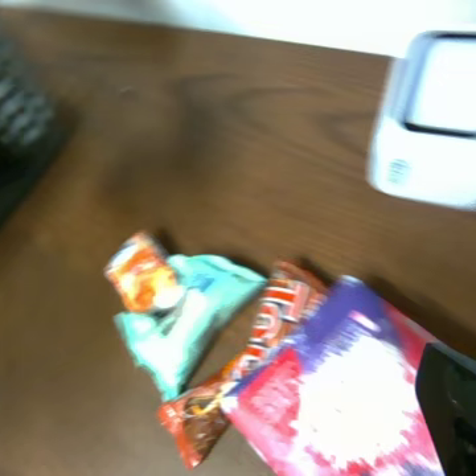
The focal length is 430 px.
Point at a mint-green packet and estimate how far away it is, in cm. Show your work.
Location: (168, 339)
Opposite edges: (139, 365), (223, 257)
Size in pixels = √((223 - 139)² + (365 - 257)²) = 137 px
Real size ≈ 11.3 cm
Distance from the camera = focal length · real size / size in pixels = 430 · 11.3 / 137 = 35.5 cm
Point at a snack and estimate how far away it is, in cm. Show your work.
Location: (191, 417)
Opposite edges: (176, 441), (304, 270)
Size in pixels = √((304 - 176)² + (441 - 270)²) = 214 px
Real size ≈ 16.7 cm
Distance from the camera = focal length · real size / size in pixels = 430 · 16.7 / 214 = 33.6 cm
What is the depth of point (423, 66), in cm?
33.8
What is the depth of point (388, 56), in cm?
45.8
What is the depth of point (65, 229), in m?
0.485
